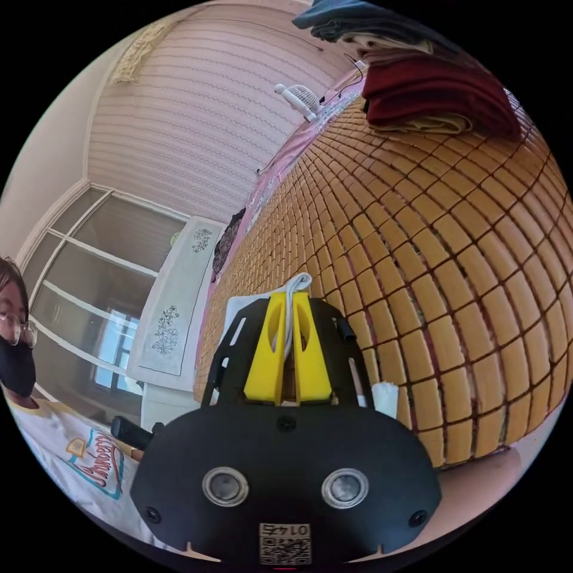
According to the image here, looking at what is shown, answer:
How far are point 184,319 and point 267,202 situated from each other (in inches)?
46.25

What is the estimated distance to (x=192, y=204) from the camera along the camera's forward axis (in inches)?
69.43

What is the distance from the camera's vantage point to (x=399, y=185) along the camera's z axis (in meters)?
0.154

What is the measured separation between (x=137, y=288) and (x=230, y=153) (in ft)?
5.452

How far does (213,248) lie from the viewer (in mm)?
1779

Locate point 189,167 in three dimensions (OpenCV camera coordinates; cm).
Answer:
(-110.0, -141.8, 138.0)

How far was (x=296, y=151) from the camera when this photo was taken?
2.178 ft

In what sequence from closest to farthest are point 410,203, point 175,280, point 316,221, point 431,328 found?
1. point 431,328
2. point 410,203
3. point 316,221
4. point 175,280

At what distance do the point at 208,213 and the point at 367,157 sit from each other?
2.215 metres

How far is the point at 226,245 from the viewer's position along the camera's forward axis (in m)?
1.304

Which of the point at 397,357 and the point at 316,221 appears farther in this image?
the point at 316,221

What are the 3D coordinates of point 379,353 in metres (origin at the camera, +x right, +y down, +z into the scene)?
(0.083, 0.053, 0.133)

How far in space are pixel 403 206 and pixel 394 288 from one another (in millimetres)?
97

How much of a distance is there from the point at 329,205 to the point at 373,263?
0.165m

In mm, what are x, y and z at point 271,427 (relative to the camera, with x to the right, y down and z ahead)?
(-5, 42, 43)

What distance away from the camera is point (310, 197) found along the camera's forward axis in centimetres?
35.4

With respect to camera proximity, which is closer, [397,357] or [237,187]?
[397,357]

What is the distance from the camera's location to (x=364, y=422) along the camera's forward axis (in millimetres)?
42

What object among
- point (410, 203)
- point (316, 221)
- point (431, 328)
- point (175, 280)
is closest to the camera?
point (431, 328)

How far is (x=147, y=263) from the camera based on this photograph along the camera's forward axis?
57.64 inches

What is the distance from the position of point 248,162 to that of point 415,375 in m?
2.065

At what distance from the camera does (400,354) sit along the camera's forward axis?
117 mm

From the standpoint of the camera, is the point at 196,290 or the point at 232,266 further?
the point at 196,290
